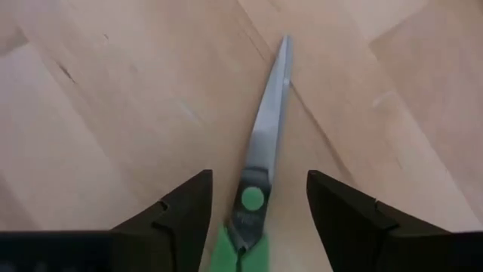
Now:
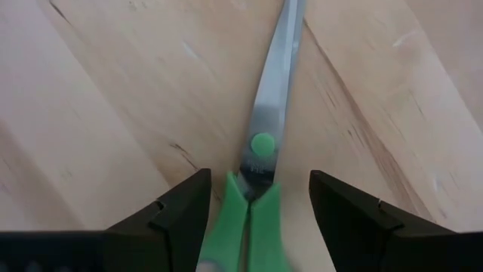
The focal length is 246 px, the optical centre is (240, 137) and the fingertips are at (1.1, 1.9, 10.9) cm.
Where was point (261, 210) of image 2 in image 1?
[250, 261]
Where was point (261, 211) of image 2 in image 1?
[250, 262]
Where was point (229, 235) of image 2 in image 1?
out of view
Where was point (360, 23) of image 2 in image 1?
[341, 86]
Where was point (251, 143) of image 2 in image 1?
[242, 197]
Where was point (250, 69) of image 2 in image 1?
[242, 127]
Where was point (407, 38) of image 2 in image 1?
[384, 99]
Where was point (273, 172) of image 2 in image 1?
[262, 223]
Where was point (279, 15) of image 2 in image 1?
[269, 74]
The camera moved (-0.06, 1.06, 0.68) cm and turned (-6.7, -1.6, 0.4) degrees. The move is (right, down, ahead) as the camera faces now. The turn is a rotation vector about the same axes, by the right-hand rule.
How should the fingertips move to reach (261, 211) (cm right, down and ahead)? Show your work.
Match in image 1: (250, 262)
Lens distortion: small, but the parallax is too slight for a reliable depth
Depth by eye ≈ 9.4 cm
Right of the camera = (x − centre x) × depth / focal length = (261 − 240) × 9.4 / 246 = 0.8 cm
Down from the camera = (y − centre y) × depth / focal length = (211 − 137) × 9.4 / 246 = 2.8 cm
From the fingertips = (right, down, depth) − fingertips = (0.8, 2.8, 9.4) − (1.1, 1.9, 10.9) = (-0.3, 0.9, -1.5) cm
If I closed now, would that point be between the fingertips? yes
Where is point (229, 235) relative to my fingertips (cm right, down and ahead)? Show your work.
Match in image 1: out of view, so can't triangulate
Depth by eye ≈ 9.3 cm
Right of the camera = (x − centre x) × depth / focal length = (229 − 240) × 9.3 / 246 = -0.4 cm
Down from the camera = (y − centre y) × depth / focal length = (235 − 137) × 9.3 / 246 = 3.7 cm
From the fingertips = (right, down, depth) − fingertips = (-0.4, 3.7, 9.3) − (1.1, 1.9, 10.9) = (-1.5, 1.8, -1.6) cm
If I closed now, would that point be between the fingertips? maybe
